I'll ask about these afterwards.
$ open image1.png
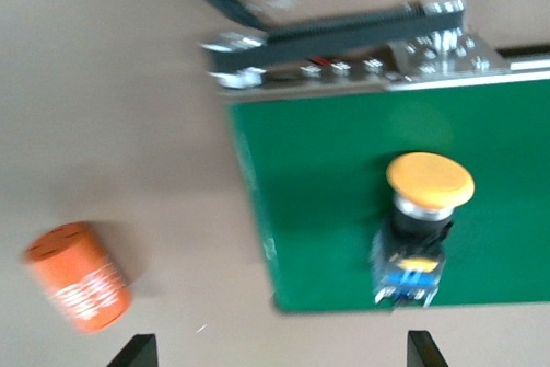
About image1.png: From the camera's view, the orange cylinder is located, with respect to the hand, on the left.
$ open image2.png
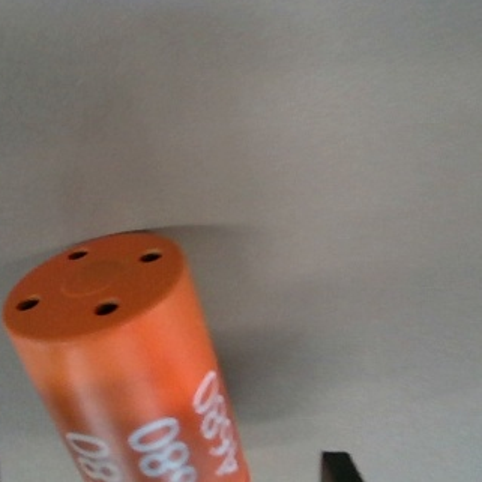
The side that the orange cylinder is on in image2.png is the left.
